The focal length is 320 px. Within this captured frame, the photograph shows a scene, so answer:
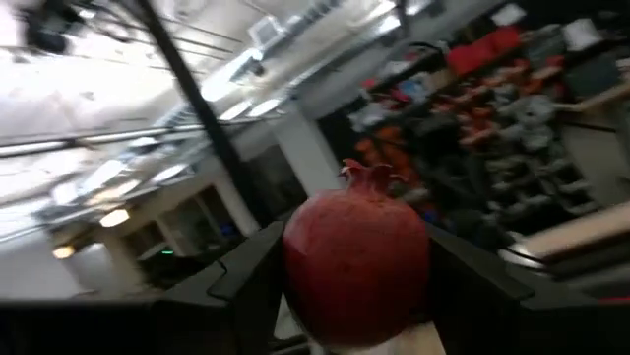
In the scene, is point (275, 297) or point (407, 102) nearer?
point (275, 297)

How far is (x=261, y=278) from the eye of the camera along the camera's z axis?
0.245 feet

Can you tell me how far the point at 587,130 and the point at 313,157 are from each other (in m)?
3.169

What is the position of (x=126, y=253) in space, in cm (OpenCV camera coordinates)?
(-269.5, 106.6, 446.5)

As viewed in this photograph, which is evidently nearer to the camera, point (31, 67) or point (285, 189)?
point (31, 67)

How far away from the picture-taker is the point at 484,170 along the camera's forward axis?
0.391m

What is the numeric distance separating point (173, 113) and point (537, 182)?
13.250 ft

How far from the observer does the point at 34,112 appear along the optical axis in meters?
2.902

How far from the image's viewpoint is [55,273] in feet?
13.315

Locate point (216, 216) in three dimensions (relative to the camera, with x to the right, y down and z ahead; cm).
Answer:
(-153.4, 57.7, 484.6)

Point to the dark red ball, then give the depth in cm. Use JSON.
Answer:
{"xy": [356, 261], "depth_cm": 8.1}

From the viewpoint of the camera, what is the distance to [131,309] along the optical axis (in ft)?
0.112

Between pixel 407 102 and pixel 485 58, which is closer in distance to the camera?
pixel 485 58

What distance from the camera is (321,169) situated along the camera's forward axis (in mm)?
4726

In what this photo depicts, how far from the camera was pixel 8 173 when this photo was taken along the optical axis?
10.939 ft

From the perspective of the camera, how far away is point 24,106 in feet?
9.130

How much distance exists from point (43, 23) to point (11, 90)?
75.0 centimetres

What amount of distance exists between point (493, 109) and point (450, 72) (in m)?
0.351
